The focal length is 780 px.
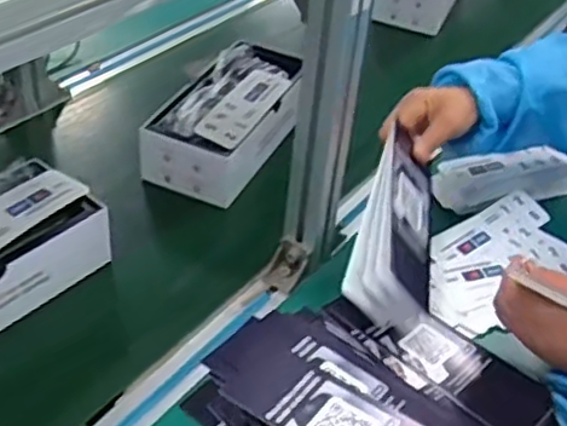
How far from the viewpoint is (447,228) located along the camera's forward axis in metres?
0.944

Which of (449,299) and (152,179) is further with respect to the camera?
(152,179)

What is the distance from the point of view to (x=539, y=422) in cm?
68.1

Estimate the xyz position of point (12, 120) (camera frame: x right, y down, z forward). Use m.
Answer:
(-0.346, -0.119, 1.005)

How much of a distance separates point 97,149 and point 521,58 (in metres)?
0.538

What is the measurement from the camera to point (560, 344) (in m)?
0.675

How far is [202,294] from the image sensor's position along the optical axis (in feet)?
2.754

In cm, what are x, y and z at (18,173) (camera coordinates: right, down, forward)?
(-27.2, -4.1, 80.9)

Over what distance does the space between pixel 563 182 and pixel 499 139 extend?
18.2 centimetres

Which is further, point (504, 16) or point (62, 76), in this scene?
point (504, 16)

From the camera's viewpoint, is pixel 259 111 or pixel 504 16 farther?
pixel 504 16

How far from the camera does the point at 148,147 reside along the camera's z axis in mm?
910

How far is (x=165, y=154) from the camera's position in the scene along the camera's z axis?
2.969 ft

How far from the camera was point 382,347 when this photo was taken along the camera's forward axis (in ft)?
2.356

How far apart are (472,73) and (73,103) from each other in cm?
55.2

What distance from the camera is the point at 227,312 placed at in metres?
0.807

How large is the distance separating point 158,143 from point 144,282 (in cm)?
16.7

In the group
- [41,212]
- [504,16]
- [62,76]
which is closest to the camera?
[41,212]

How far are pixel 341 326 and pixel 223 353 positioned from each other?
0.141 metres

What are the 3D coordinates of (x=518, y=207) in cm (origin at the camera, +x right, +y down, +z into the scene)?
(28.4, -0.7, 93.4)

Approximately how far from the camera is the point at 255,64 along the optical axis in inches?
40.11

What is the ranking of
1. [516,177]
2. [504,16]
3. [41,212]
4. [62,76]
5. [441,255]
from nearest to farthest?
[41,212] < [441,255] < [516,177] < [62,76] < [504,16]

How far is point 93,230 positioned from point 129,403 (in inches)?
7.65
